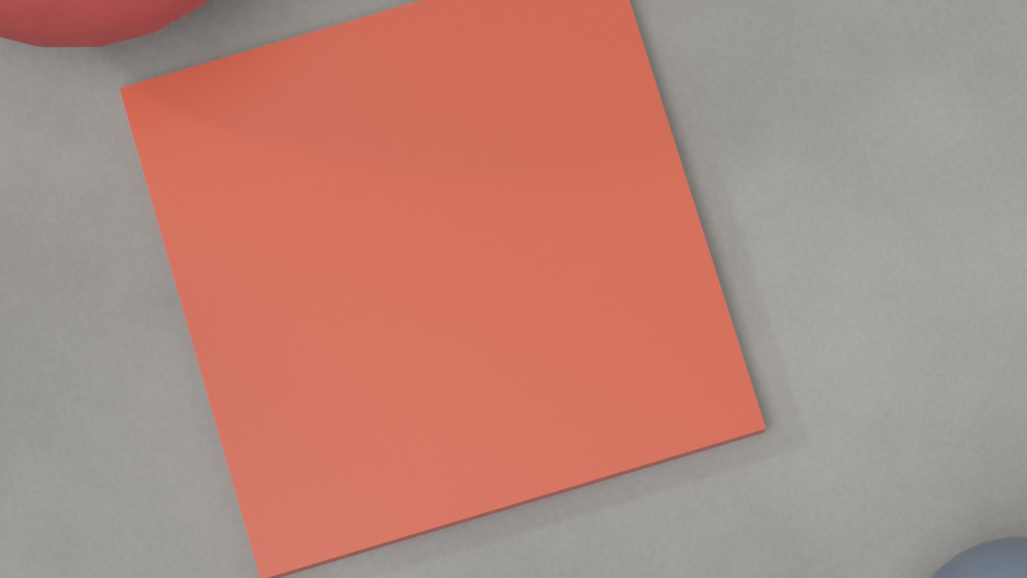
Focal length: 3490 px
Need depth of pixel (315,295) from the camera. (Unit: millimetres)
Approx. 581 mm
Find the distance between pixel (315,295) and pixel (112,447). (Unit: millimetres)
Approx. 42 mm
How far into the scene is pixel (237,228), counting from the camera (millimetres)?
Approx. 584 mm
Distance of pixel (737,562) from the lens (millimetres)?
Approx. 577 mm
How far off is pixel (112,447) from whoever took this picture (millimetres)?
Approx. 581 mm
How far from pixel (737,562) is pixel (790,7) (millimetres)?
Approx. 96 mm
